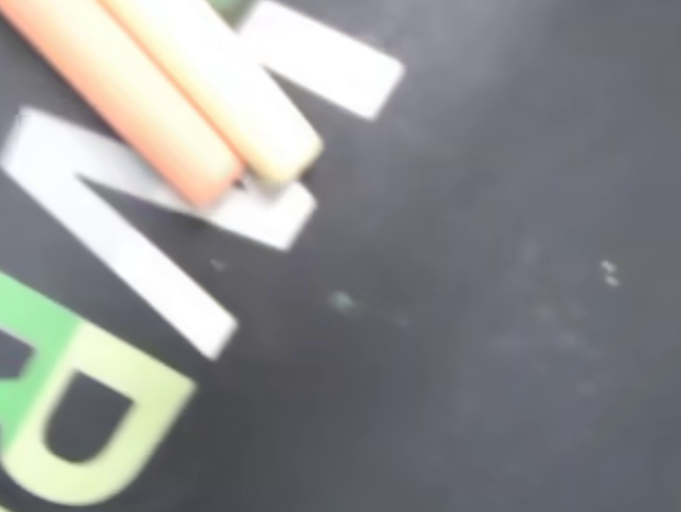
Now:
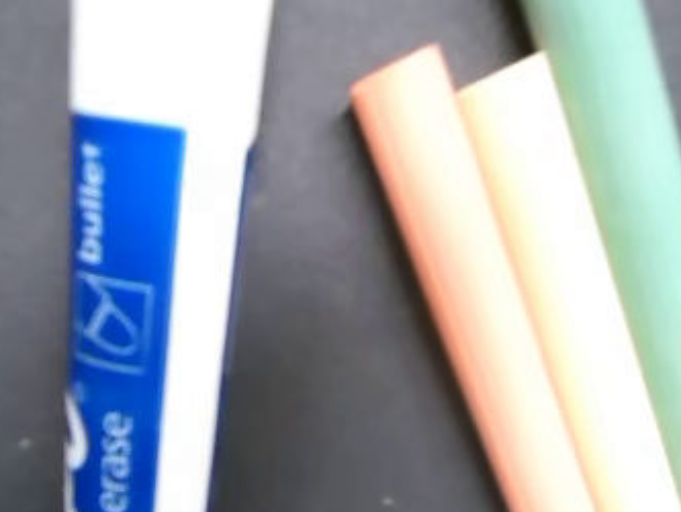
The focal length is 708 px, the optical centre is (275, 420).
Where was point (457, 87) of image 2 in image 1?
out of view
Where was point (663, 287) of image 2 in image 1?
out of view
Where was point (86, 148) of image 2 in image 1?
out of view
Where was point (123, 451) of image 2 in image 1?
out of view
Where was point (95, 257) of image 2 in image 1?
out of view
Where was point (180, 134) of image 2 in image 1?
out of view
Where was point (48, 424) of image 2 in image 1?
out of view
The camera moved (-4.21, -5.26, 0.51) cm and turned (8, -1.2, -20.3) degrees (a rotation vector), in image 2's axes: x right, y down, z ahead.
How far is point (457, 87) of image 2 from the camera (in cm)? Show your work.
In image 1: out of view, so can't triangulate
Depth ~ 7.7 cm
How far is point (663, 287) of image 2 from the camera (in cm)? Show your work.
In image 1: out of view, so can't triangulate
Depth ~ 7.6 cm
